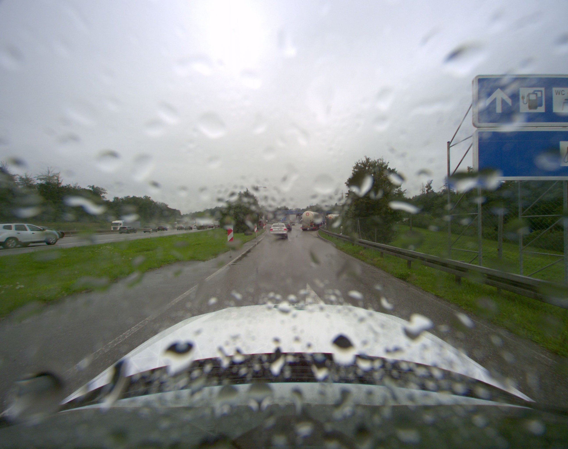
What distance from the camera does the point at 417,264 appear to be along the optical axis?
6964 millimetres

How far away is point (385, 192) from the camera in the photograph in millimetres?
24803

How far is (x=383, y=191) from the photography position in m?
22.9

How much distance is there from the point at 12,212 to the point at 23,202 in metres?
8.74

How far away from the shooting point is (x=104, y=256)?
10.8 m

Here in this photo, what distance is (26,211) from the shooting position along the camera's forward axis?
231 ft

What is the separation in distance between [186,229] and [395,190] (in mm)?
64081

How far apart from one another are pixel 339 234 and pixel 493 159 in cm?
991

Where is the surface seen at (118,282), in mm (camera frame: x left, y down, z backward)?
(4815, 1678, -6053)

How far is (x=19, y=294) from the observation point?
4.64 metres

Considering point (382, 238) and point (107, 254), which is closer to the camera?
point (107, 254)

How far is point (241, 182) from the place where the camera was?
382 inches

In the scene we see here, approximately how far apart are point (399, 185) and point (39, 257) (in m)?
27.7

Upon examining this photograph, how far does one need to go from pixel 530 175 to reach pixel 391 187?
62.1ft

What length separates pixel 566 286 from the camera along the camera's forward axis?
844 inches

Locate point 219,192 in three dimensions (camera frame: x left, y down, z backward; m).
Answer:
(3.07, -1.38, -9.59)

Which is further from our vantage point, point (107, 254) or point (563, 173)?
point (107, 254)

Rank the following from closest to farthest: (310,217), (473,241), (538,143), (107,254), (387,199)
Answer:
(538,143) < (107,254) < (387,199) < (310,217) < (473,241)

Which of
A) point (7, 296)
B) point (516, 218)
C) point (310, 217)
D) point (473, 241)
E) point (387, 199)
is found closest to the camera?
point (7, 296)

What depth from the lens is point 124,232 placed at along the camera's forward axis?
45.0 meters

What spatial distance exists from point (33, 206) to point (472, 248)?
12562 centimetres

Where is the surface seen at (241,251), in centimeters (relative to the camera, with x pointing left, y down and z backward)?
(215, 129, -979)

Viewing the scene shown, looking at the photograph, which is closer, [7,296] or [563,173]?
[7,296]
